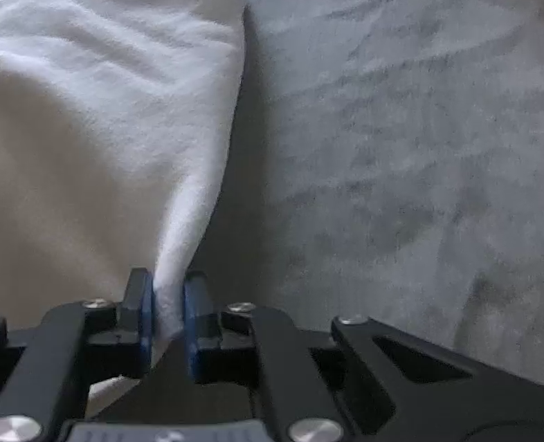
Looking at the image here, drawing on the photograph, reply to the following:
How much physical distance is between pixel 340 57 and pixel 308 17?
0.040m

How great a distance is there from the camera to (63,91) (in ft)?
0.537

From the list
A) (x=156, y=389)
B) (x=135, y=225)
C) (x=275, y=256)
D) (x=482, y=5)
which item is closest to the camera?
(x=135, y=225)

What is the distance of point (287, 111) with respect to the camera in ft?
0.762

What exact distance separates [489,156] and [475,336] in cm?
7.1

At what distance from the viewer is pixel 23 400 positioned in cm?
6.0

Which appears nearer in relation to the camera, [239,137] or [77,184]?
[77,184]

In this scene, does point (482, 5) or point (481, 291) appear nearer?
point (481, 291)

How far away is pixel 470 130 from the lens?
19.9 centimetres

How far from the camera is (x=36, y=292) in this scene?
15.3 cm

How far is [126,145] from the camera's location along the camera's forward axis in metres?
0.159

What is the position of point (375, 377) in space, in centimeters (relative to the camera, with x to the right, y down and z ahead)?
(1.6, 2.3, 7.2)

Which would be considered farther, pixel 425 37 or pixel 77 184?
pixel 425 37

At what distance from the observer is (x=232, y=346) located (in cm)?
9.4

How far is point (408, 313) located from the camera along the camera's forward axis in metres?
0.170

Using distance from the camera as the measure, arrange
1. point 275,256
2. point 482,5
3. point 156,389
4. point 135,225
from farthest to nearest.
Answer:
1. point 482,5
2. point 275,256
3. point 156,389
4. point 135,225

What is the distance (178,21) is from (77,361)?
162 millimetres

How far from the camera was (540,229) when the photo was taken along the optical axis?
0.554 ft

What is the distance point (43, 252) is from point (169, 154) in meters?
0.052

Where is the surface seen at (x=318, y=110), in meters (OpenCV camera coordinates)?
(0.021, -0.049, 0.228)

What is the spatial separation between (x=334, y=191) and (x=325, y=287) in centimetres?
4.0

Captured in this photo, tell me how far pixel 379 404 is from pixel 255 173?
15.8 centimetres

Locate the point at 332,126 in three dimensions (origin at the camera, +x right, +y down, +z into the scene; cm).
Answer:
(2.7, -4.0, 22.0)
